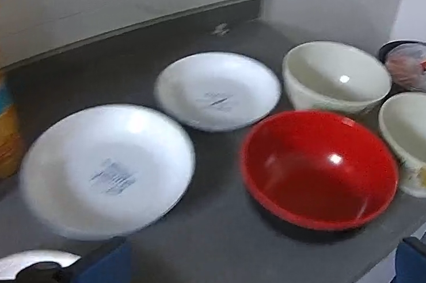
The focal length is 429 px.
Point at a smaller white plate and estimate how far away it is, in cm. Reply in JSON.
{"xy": [219, 90], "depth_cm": 66.2}
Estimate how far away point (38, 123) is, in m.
0.570
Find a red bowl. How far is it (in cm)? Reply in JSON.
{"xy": [320, 177], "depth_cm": 51.6}
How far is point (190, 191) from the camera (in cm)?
51.7
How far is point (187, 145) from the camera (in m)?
0.519
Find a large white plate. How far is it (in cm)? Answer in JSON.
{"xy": [109, 170], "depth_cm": 51.8}
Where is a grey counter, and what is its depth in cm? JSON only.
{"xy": [224, 273], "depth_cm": 44.0}
